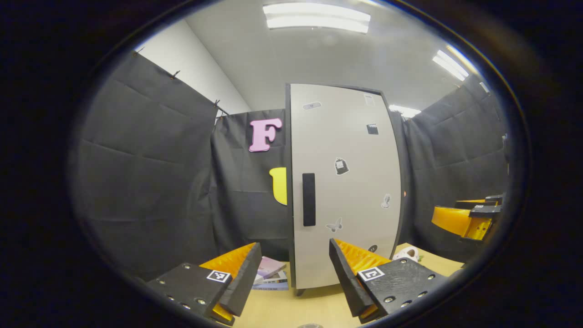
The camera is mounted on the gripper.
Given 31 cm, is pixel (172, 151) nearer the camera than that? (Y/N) N.
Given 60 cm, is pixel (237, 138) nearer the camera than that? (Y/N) N.
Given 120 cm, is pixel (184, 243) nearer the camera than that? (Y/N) Y.
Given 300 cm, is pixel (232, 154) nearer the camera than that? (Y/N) Y.
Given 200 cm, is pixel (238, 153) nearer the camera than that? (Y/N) Y.
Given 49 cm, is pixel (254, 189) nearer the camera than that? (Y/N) N.
